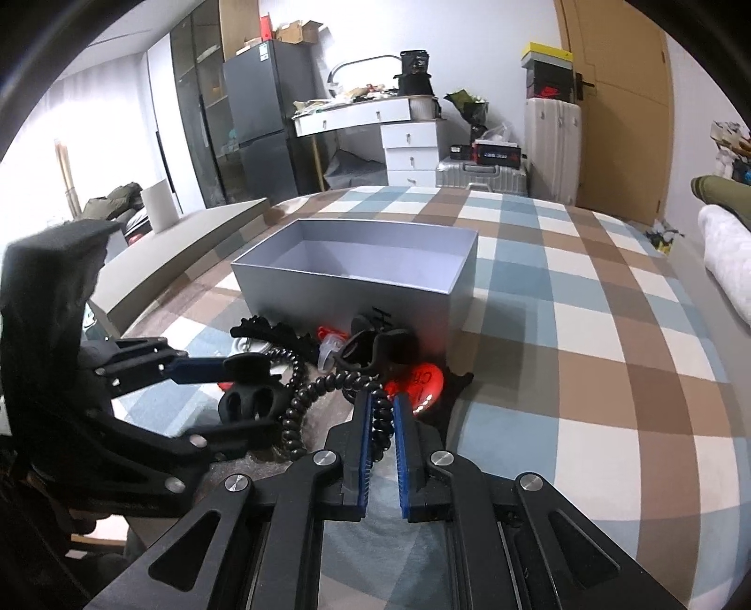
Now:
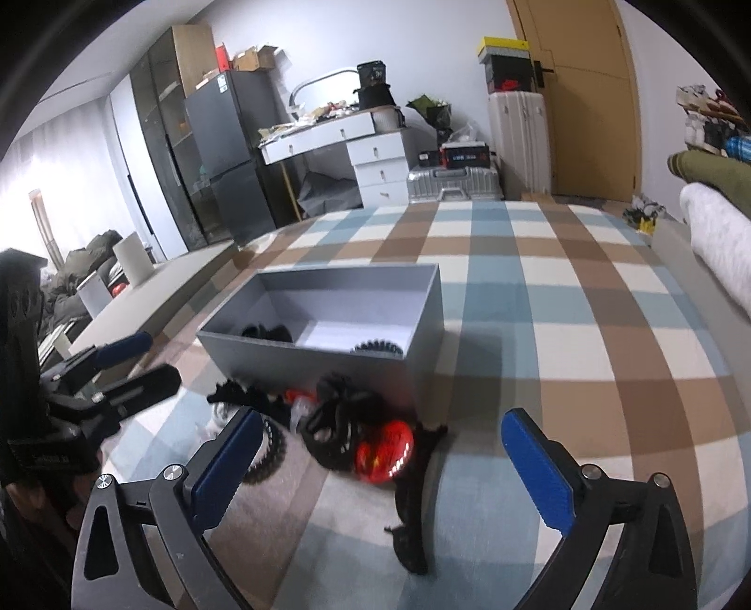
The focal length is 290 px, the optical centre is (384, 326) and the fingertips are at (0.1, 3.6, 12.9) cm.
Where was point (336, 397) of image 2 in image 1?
[373, 331]
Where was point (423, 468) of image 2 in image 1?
[448, 412]
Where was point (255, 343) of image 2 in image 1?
[297, 273]
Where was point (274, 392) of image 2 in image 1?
[303, 330]
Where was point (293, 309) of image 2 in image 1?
[327, 258]
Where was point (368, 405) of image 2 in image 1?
[403, 342]
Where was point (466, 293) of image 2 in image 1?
[493, 269]
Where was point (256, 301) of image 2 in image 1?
[291, 247]
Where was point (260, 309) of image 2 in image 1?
[294, 255]
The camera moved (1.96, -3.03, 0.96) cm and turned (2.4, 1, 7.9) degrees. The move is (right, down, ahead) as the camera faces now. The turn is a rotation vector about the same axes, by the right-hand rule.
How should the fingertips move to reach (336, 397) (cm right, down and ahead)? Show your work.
In image 1: (373, 331)
Lens distortion: small
Without the rotation = (373, 331) rotated by (-2.4, -1, -7.9) degrees = (370, 345)
Shift in y = 345 − 397 = -52 px
Pixels from centre = 345 − 326 = 19 px
Depth = (focal length × move down − pixels from centre × move ahead) ÷ shift = (290 × (-3.03) − 19 × 0.96) ÷ (-52) = (-878.7 − 18.24) ÷ (-52) = -896.94 ÷ (-52) = 17.2 cm
Right of the camera ≈ -2.9 cm
Down from the camera ≈ 4.4 cm
From the fingertips = (right, down, depth) − fingertips = (-2.9, 4.4, 17.2) − (0.1, 3.6, 12.9) = (-3.0, 0.8, 4.3) cm
Would closing now pinch that exact spot? no
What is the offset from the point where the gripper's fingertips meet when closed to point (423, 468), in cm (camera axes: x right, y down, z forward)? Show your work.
In image 1: (448, 412)
Lens distortion: too large to triangulate
Depth by eye ≈ 14.7 cm
Right of the camera ≈ 2.2 cm
Down from the camera ≈ 8.0 cm
From the fingertips = (right, down, depth) − fingertips = (2.2, 8.0, 14.7) − (0.1, 3.6, 12.9) = (2.1, 4.4, 1.8) cm
Would closing now pinch that exact spot? no
